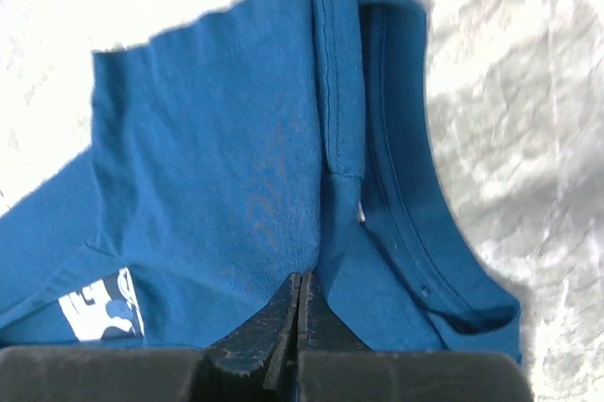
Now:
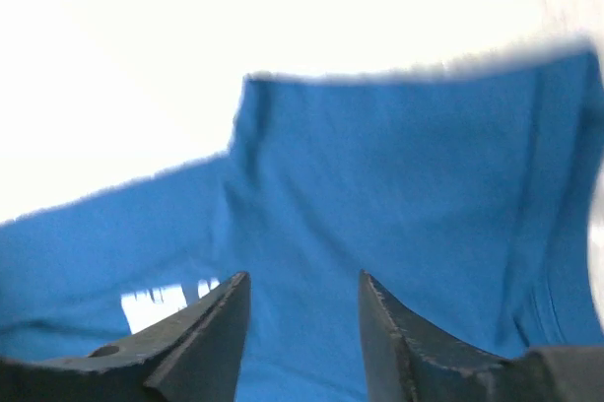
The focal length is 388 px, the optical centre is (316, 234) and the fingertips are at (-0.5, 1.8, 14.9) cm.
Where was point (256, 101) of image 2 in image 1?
[107, 75]
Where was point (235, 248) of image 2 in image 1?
[113, 230]
